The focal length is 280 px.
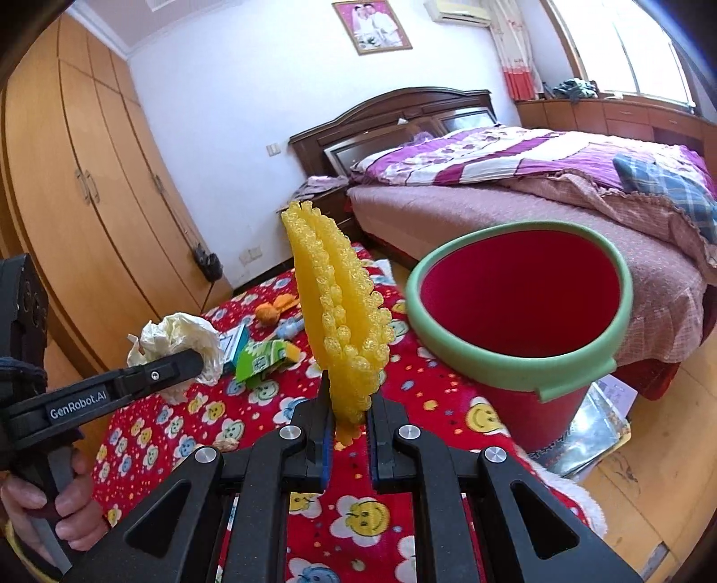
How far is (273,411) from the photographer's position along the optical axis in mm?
247

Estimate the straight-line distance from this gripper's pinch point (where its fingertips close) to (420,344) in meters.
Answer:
0.126

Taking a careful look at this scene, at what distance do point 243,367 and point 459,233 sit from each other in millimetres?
790

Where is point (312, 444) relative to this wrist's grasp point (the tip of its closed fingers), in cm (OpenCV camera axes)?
(-1.3, 0.3, -5.6)

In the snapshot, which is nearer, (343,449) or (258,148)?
(343,449)

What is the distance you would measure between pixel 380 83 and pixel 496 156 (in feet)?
4.443

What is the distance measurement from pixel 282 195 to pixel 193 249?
0.778 metres

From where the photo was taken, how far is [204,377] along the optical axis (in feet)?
0.544

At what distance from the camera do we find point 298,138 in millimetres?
1742

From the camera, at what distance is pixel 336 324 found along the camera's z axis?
3.31 inches

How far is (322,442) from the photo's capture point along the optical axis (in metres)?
0.073

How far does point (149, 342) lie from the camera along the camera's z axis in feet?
0.451

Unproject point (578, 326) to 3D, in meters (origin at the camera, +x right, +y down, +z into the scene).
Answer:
(0.300, 0.026, 0.277)

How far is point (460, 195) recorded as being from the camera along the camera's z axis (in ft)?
2.954

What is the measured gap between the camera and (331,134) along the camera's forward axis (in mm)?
1794

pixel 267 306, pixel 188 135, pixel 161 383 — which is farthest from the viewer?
pixel 188 135

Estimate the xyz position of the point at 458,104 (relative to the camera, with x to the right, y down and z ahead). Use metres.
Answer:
(0.996, -1.899, 1.952)

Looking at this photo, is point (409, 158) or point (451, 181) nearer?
point (451, 181)

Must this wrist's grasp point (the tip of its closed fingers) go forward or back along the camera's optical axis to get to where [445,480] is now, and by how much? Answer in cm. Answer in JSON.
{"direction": "back", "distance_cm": 7.3}

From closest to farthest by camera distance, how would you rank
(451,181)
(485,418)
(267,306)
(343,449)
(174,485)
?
(174,485) < (485,418) < (343,449) < (267,306) < (451,181)

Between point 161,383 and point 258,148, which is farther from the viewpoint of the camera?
point 258,148

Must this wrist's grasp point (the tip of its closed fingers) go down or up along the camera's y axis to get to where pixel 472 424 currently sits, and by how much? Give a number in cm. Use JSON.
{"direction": "down", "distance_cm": 4.1}

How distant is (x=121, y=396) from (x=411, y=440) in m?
0.131

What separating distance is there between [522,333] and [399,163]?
1.465 metres

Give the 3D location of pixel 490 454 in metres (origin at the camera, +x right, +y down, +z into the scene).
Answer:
(0.038, 0.041, 0.063)

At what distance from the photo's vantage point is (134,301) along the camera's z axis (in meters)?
0.719

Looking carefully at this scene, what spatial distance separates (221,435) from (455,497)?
26.4 cm
